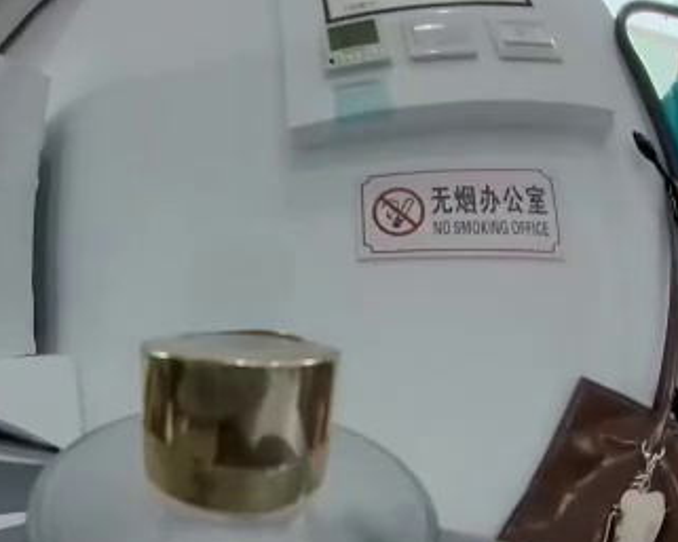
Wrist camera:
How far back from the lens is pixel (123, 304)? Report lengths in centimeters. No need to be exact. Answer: 48 centimetres
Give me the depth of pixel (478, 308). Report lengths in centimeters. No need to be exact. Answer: 39 centimetres
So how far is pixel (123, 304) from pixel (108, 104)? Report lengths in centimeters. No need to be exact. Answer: 47 centimetres
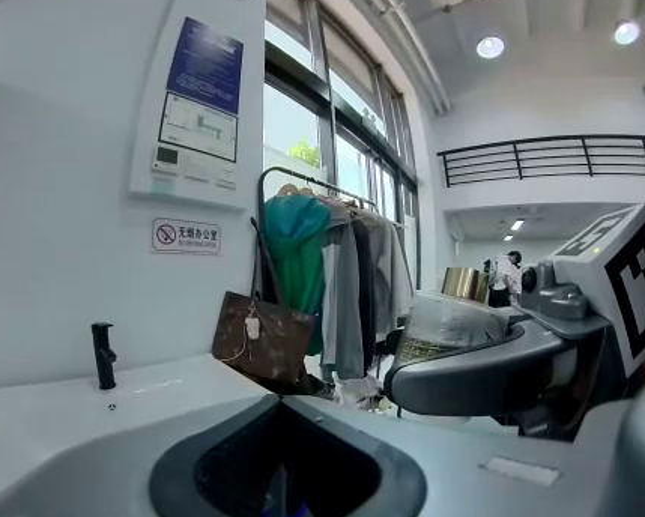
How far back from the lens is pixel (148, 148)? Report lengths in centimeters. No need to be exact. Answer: 53 centimetres
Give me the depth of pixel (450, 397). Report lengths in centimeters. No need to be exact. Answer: 10 centimetres
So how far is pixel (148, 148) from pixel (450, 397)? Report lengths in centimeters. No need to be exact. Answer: 84 centimetres
